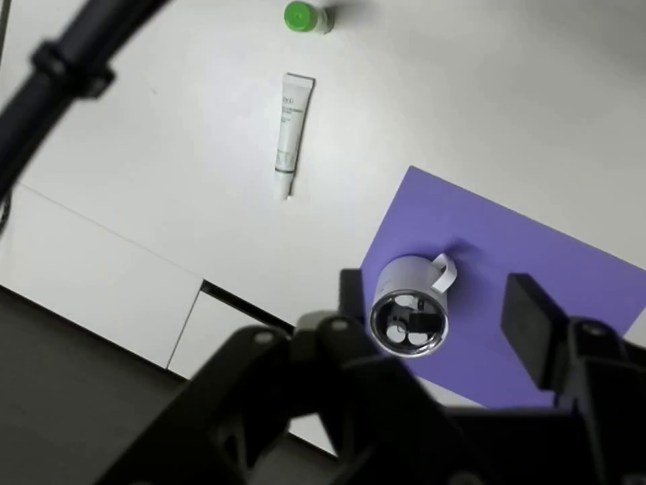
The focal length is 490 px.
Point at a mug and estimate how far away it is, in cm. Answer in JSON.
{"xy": [402, 273], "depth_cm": 55.4}
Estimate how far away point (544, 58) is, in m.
0.505
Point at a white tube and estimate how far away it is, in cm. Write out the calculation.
Location: (293, 128)
Edge pixels: (277, 188), (299, 75)
Span in the image = √((299 − 277)² + (188 − 75)²) = 115 px
Actual span ≈ 12.8 cm
Depth = focal length × actual span / span in the image = 490 × 12.8 / 115 = 54.5 cm
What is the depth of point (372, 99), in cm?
54.5
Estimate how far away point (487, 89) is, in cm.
52.3
